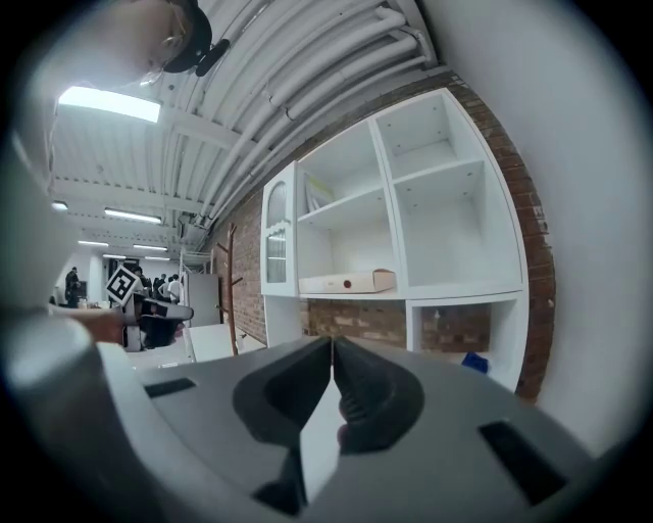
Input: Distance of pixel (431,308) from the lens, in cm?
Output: 57.4 cm.
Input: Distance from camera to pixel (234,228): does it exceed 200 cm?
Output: No.
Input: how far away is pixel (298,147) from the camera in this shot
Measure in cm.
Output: 127.0 cm.
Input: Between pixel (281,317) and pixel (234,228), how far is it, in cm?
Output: 65.7 cm.
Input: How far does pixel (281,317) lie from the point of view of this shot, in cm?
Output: 83.4 cm.
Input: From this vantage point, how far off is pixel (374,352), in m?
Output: 0.078 m.
